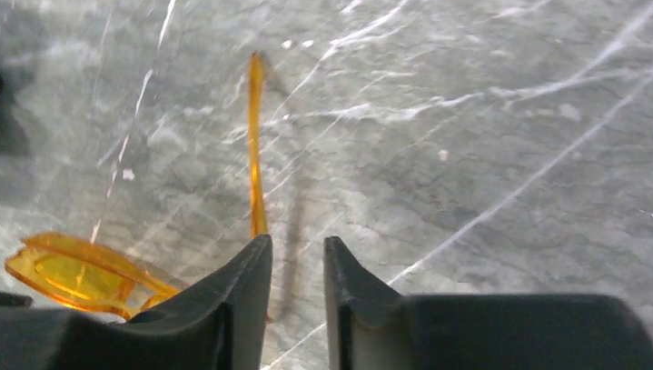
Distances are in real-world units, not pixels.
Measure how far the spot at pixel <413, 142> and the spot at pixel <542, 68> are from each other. 6.2 cm
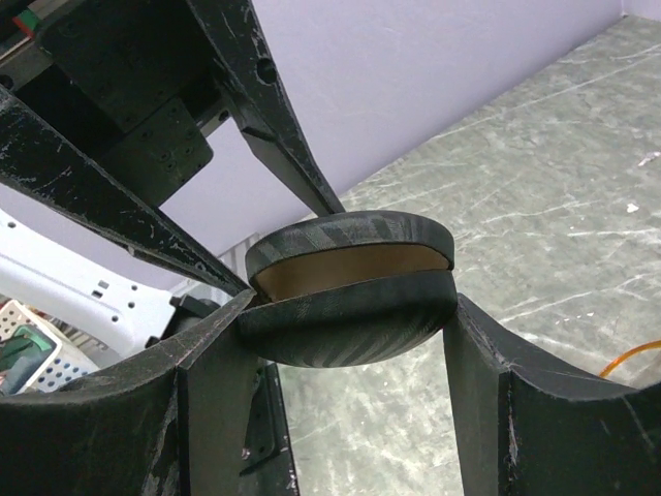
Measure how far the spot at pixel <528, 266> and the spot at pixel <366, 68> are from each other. 37.3 cm
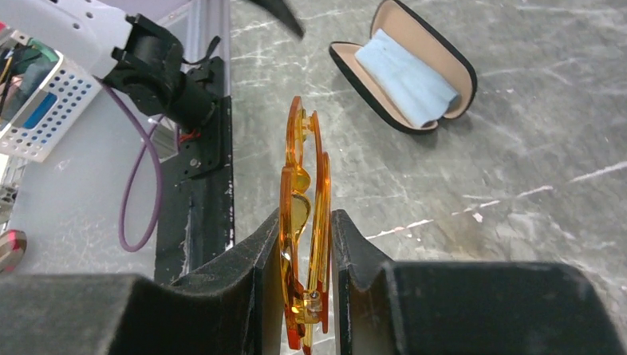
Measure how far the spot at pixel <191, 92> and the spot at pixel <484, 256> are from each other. 38.6 cm
